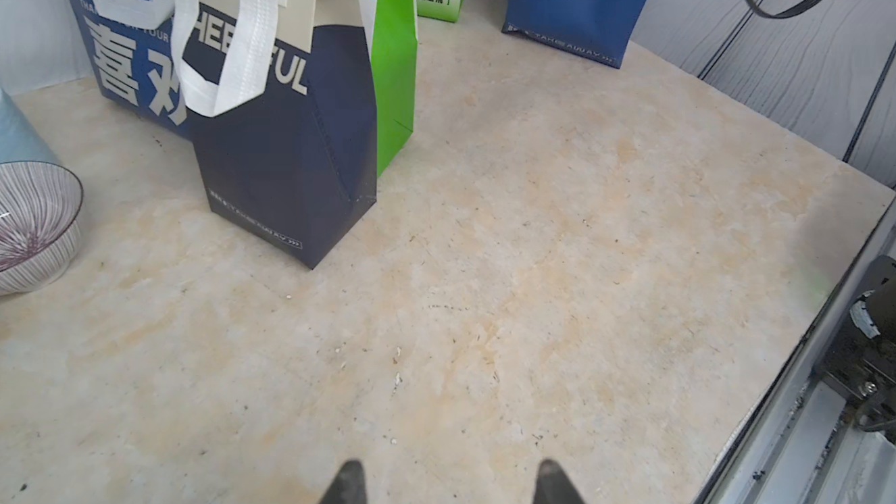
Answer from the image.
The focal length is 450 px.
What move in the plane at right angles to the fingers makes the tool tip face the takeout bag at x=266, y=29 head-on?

9.8 cm to the left, 5.6 cm up.

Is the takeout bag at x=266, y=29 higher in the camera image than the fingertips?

Yes.

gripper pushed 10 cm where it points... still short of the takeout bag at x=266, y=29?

Yes.

